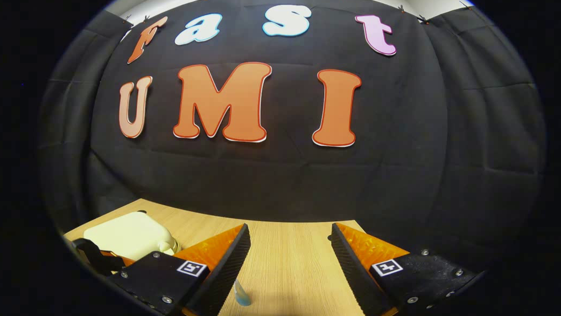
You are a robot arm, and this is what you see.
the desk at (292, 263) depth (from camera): 0.423 m.
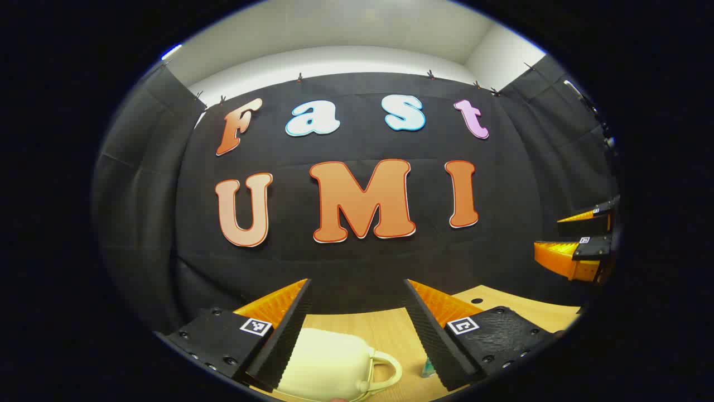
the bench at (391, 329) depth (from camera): 0.525 m.
